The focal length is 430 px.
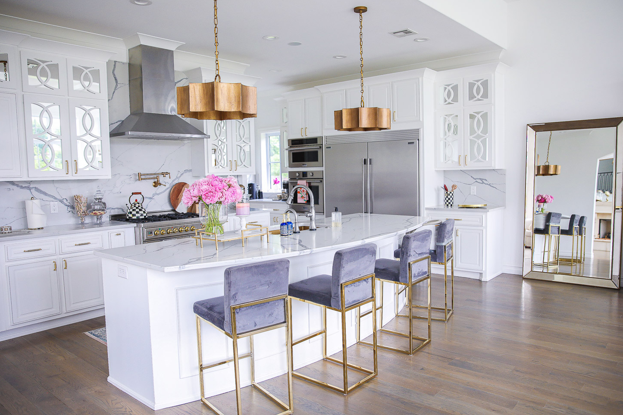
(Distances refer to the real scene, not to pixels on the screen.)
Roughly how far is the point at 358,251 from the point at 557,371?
158 cm

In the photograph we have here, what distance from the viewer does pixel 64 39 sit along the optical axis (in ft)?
14.2

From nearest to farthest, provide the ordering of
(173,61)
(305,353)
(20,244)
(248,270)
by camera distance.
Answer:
(248,270) < (305,353) < (20,244) < (173,61)

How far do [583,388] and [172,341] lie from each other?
97.6 inches

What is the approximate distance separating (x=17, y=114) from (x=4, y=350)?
78.5 inches

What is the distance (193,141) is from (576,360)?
4.57 metres

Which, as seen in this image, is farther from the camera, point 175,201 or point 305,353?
point 175,201

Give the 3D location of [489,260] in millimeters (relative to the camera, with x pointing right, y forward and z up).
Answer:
(2126, 5173, -639)

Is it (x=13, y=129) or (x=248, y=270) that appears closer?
(x=248, y=270)

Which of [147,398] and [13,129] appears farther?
[13,129]

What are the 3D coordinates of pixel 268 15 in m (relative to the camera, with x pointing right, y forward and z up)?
(-0.38, 3.87, 1.71)

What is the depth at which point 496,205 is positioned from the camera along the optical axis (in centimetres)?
550

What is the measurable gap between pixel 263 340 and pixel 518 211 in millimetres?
3949

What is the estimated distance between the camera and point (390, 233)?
3305 mm

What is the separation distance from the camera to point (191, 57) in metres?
5.29

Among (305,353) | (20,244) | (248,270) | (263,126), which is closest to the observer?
(248,270)

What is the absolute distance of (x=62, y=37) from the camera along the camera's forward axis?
4.31m

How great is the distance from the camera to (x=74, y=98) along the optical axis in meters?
4.21

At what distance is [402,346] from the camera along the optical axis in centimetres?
335

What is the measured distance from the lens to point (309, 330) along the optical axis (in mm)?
3088

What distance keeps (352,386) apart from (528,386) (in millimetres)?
1084

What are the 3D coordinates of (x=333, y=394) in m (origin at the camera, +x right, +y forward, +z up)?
(0.14, 2.68, -1.15)

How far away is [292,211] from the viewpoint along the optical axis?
335cm
